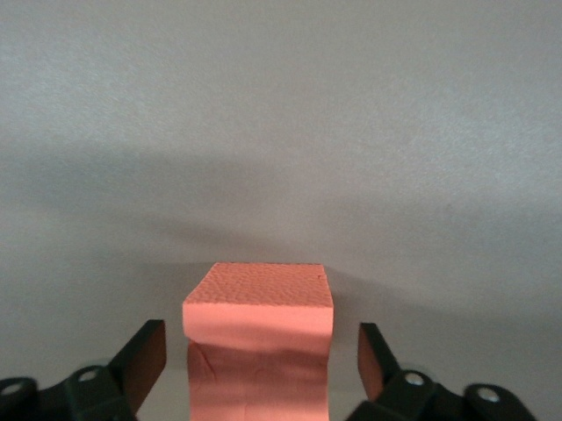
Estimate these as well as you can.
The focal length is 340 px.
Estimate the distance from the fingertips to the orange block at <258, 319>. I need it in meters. approximately 0.041 m
